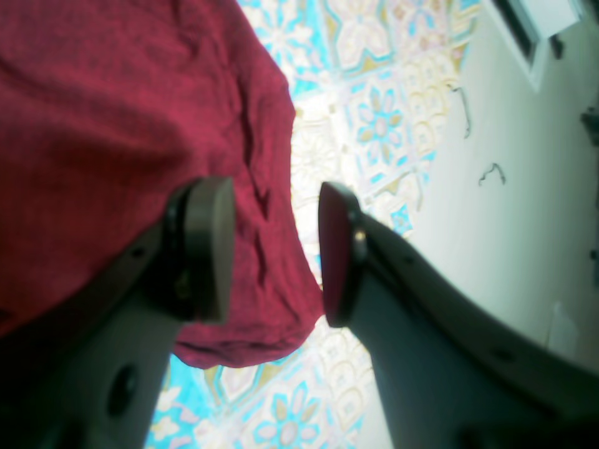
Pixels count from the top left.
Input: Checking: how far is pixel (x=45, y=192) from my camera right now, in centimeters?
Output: 14.7 cm
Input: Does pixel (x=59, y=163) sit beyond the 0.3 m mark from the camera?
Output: no
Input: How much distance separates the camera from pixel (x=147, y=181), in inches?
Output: 6.5 in
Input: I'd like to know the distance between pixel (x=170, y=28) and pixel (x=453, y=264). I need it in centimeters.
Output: 35.8 cm
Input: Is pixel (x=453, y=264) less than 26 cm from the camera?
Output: no
